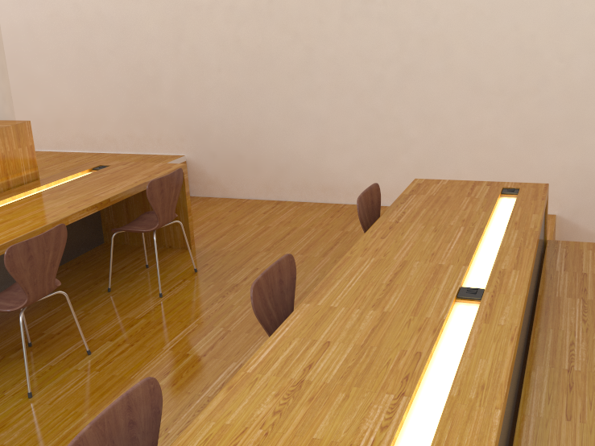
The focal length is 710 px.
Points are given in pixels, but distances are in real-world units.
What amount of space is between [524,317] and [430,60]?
3.10 metres

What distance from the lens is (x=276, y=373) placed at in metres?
2.09

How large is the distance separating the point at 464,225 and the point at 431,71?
2372 millimetres

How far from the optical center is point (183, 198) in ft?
16.2

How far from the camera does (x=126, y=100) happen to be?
6.42 meters

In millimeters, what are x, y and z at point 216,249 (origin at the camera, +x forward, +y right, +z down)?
(5017, -557, 186)

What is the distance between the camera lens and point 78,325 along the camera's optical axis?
3.56 metres

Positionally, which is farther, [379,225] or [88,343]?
[88,343]

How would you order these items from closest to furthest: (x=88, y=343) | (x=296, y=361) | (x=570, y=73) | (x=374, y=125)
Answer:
(x=296, y=361), (x=88, y=343), (x=570, y=73), (x=374, y=125)

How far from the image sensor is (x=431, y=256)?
9.57ft

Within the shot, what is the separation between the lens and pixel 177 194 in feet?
14.4

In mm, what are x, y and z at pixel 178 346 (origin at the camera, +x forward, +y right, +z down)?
(3645, -593, 617)

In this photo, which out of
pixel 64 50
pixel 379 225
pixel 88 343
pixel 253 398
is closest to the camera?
pixel 253 398

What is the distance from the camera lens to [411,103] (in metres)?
5.47

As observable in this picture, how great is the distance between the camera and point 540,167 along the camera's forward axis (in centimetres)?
524

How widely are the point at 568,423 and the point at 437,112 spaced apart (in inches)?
137

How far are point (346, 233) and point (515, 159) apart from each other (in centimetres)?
141

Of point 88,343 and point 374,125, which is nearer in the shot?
point 88,343

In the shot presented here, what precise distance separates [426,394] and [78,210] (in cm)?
255

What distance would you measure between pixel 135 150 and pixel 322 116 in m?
1.85

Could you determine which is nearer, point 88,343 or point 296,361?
point 296,361

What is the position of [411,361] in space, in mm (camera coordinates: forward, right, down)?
(2099, 334, 408)

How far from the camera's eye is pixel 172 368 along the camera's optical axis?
11.3 ft
